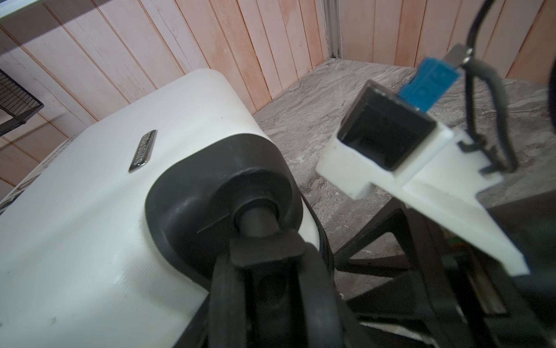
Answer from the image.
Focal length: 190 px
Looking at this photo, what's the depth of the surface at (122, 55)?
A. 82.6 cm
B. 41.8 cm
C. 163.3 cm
B.
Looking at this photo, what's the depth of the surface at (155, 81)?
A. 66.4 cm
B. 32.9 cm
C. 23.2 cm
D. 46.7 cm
D.
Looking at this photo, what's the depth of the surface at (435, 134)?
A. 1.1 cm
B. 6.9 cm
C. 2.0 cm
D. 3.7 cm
B.
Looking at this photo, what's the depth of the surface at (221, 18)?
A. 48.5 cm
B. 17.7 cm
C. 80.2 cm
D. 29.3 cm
A.
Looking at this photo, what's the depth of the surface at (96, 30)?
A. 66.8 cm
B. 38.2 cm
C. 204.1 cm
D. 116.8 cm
B.
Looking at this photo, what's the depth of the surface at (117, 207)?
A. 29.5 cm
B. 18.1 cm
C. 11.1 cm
C.
